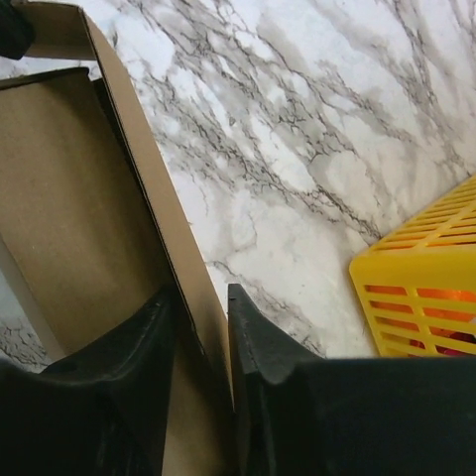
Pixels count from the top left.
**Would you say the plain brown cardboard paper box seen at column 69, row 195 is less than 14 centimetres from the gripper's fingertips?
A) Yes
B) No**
A) Yes

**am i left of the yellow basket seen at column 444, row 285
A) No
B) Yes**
B) Yes

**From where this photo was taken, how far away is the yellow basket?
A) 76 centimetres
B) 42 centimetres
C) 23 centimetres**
C) 23 centimetres

